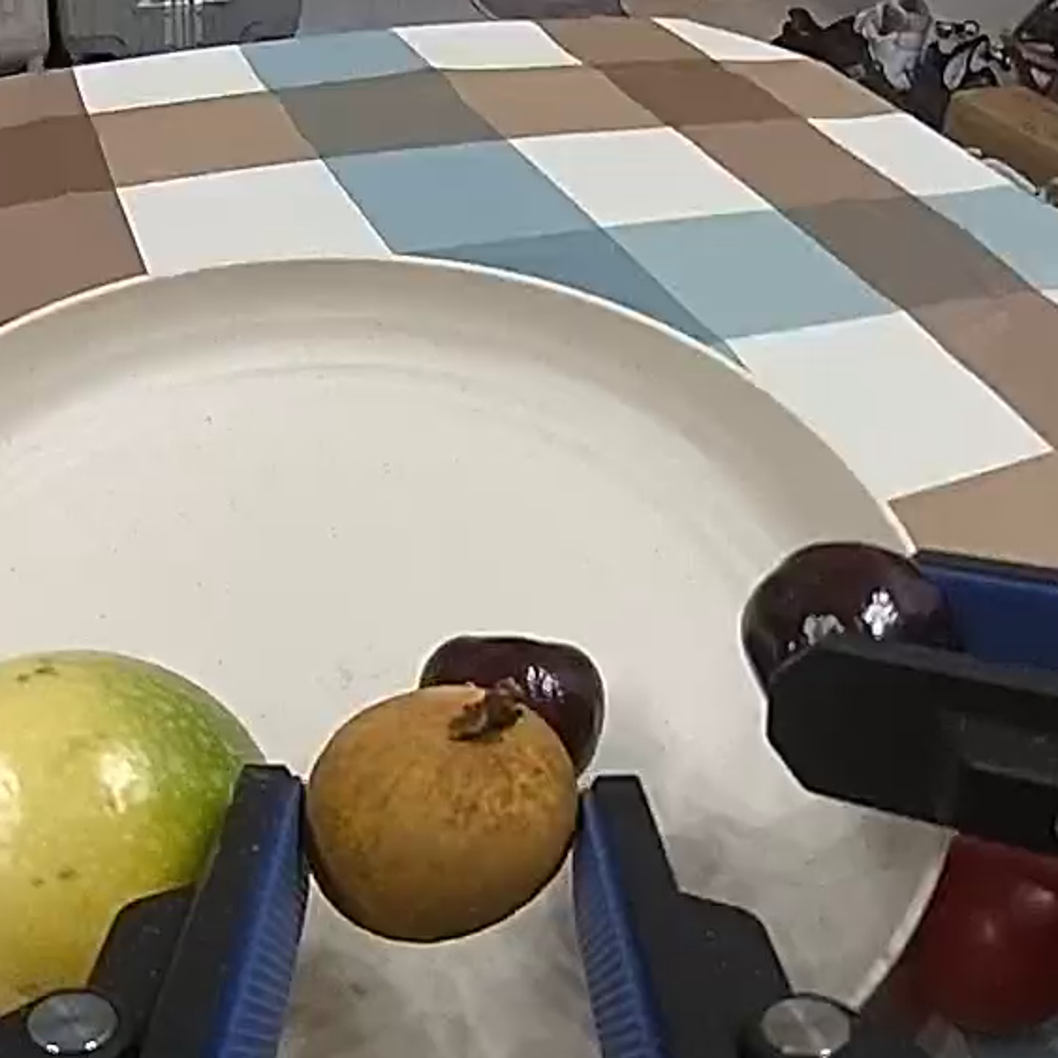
Input: The brown longan: how wide (meters)?
Output: 0.028
Input: In this image, which is closer: the brown longan or the cream plate?
Output: brown longan
Input: Tell me the distance between the green-yellow fruit @ column 49, row 824 and the cream plate @ column 284, row 457. [meters]
Output: 0.123
